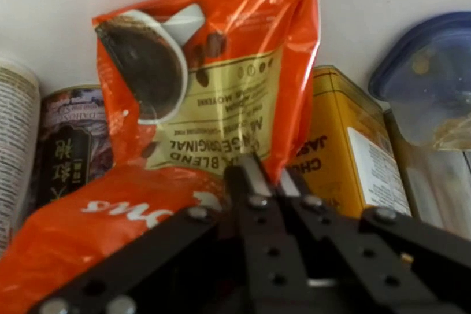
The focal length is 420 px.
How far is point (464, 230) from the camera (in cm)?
25.2
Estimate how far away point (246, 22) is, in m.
0.165
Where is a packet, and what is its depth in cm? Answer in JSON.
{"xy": [208, 90], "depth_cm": 16.9}
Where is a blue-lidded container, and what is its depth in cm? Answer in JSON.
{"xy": [460, 78], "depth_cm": 20.8}
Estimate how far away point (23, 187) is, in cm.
23.0
